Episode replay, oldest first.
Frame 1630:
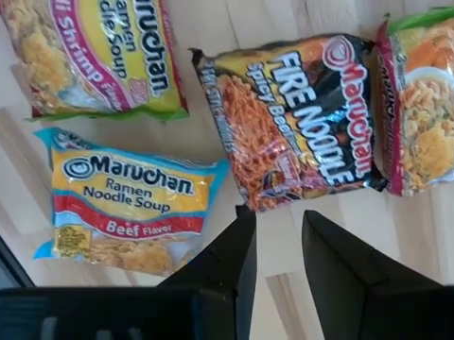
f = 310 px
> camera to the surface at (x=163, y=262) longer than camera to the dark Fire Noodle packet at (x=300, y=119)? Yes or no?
Yes
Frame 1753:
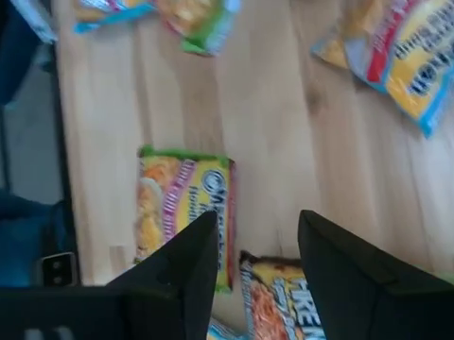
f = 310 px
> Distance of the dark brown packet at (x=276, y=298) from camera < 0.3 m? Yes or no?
Yes
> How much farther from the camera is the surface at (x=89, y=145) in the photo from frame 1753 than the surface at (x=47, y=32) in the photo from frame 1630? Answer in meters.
0.194 m
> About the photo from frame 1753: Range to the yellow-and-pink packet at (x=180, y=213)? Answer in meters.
About 0.296 m
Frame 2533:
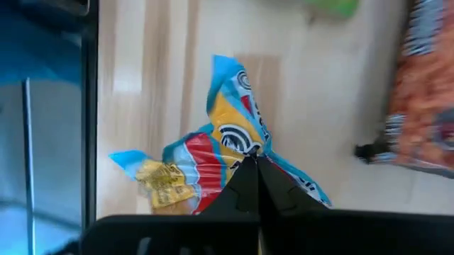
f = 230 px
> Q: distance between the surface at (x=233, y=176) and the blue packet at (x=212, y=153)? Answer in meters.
About 0.034 m
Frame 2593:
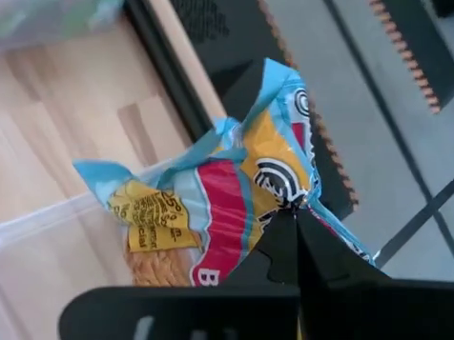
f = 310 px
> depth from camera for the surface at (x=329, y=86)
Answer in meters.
About 1.430 m
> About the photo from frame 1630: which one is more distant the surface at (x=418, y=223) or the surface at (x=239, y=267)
The surface at (x=418, y=223)
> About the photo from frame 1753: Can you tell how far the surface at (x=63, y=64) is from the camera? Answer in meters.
About 0.423 m
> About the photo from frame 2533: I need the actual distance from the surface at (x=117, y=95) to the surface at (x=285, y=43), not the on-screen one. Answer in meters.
About 0.160 m
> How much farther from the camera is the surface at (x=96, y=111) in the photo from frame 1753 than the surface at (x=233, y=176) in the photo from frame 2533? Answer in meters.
0.312 m
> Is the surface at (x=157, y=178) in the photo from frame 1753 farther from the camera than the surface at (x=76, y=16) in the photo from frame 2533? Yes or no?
Yes
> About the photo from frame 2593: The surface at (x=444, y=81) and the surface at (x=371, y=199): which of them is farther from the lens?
The surface at (x=444, y=81)
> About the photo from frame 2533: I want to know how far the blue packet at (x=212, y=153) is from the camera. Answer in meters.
About 0.116 m
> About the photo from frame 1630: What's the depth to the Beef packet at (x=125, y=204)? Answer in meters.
About 0.248 m
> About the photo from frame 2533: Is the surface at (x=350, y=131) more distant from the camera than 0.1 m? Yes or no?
Yes
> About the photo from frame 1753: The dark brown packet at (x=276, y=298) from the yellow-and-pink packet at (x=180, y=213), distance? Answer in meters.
About 0.117 m
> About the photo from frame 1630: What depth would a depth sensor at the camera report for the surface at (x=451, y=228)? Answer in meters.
About 0.266 m
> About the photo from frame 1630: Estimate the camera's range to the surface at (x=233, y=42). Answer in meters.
About 0.229 m
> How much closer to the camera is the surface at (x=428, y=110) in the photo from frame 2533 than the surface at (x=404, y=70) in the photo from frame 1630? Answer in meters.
0.073 m
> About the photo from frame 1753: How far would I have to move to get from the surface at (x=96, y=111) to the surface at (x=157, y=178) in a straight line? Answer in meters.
About 0.154 m
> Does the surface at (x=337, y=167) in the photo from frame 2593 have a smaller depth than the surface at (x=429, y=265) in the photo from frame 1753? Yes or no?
No
